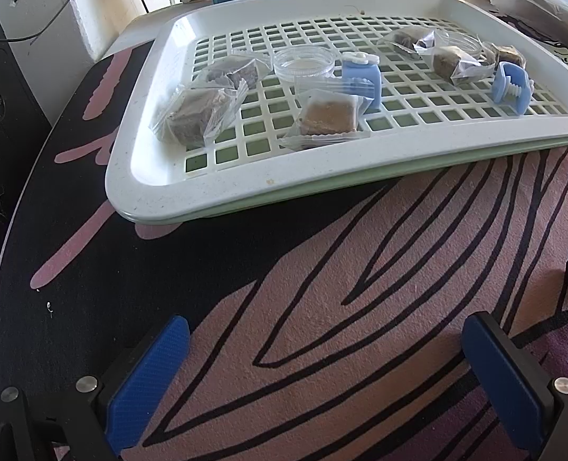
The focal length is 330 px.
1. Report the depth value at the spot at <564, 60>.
I'd estimate 0.237 meters.
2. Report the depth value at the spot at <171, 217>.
I'd estimate 0.105 meters.
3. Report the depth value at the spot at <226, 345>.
I'd estimate 0.113 meters.
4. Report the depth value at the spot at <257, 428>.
I'd estimate 0.094 meters.
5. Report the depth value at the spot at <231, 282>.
I'd estimate 0.127 meters.
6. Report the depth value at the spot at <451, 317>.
I'd estimate 0.108 meters.
